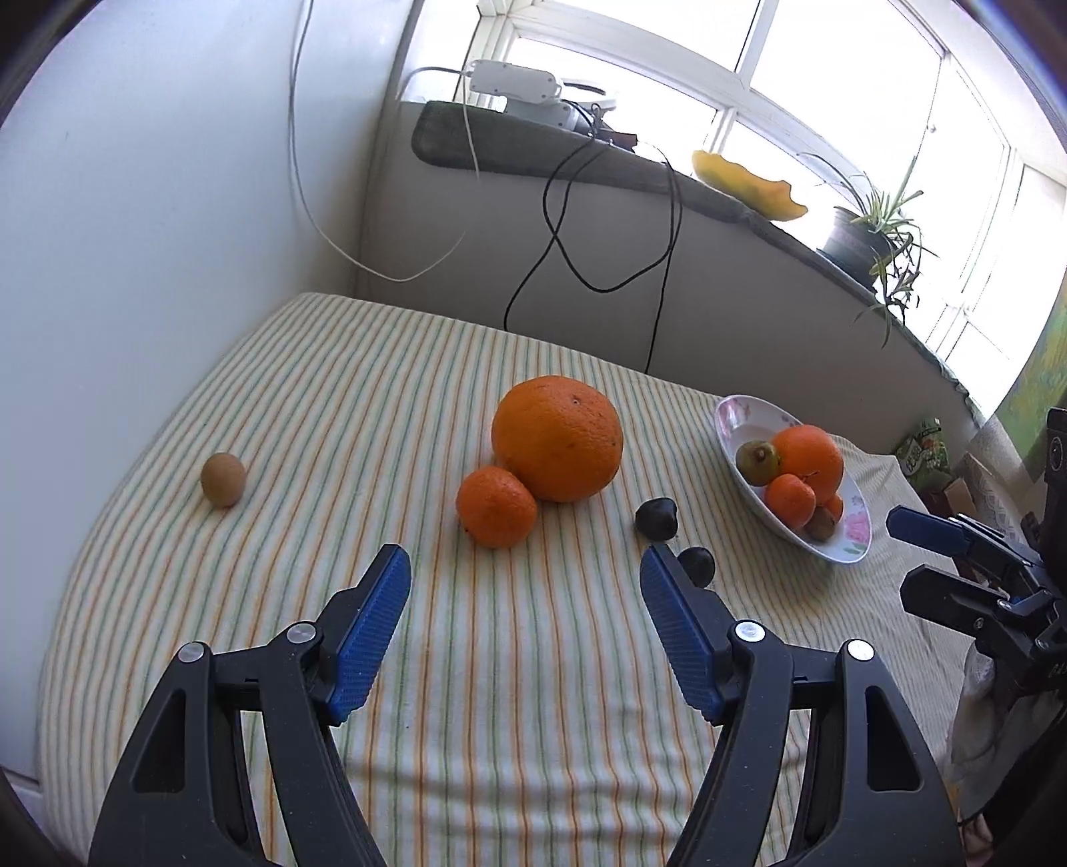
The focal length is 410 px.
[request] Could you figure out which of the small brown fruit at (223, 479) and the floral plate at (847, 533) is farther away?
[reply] That would be the floral plate.
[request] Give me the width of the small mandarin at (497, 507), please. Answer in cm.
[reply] Just about 4.0 centimeters.
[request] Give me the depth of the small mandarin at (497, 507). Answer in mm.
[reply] 176 millimeters or so.
